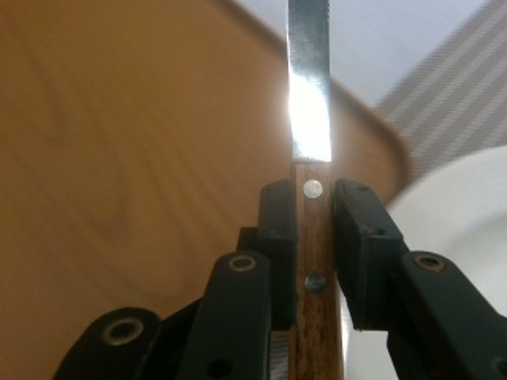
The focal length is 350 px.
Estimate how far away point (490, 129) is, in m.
0.202
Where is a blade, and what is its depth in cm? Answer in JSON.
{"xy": [301, 106], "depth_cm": 9.5}
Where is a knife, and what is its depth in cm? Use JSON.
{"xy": [314, 345], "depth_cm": 8.5}
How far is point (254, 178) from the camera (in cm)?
19.3
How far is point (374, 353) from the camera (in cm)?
13.2
